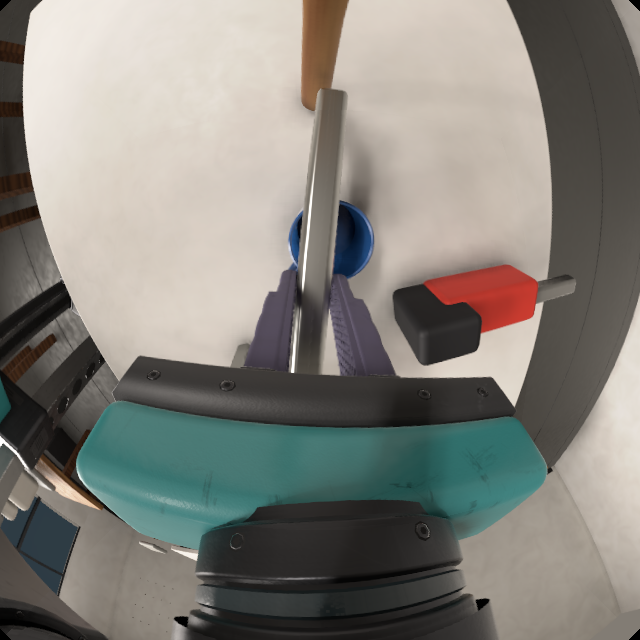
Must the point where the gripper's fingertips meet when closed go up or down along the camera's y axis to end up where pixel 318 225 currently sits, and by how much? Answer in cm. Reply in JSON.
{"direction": "up", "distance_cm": 4.2}

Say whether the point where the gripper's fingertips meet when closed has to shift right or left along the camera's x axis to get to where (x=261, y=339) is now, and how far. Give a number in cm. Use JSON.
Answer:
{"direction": "left", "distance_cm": 2.0}

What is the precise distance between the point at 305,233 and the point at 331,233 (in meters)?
0.019

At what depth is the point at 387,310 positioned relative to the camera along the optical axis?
1.369 feet

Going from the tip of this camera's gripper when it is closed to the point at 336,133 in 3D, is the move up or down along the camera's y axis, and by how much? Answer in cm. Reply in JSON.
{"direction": "up", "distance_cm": 11.8}

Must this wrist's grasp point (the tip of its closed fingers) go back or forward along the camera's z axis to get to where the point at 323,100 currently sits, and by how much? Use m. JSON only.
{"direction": "back", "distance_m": 0.041}

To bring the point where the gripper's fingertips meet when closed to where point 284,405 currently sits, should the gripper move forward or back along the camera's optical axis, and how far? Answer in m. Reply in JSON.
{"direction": "back", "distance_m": 0.139}

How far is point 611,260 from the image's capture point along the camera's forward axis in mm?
1145

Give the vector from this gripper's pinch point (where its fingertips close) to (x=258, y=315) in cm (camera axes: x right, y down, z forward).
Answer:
(-9.1, 1.9, 20.5)

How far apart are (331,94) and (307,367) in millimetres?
224

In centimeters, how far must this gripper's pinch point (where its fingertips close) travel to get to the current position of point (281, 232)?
17.9

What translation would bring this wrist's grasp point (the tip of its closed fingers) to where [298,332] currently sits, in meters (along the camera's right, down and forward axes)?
(-0.010, 0.035, -0.011)

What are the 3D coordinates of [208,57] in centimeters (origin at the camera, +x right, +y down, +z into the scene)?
(-15.2, -35.9, 21.6)

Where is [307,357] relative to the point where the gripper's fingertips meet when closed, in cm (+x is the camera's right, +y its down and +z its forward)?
(-0.4, 5.4, -0.7)

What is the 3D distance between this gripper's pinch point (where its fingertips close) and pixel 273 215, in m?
0.185

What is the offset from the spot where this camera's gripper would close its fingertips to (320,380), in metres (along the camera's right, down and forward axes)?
(0.005, 0.044, -0.129)

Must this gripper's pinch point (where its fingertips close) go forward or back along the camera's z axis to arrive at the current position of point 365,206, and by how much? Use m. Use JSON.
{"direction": "forward", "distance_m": 0.132}

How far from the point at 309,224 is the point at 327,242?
18mm

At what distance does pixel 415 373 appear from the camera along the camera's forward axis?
1.593 ft

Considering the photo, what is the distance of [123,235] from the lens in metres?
0.331
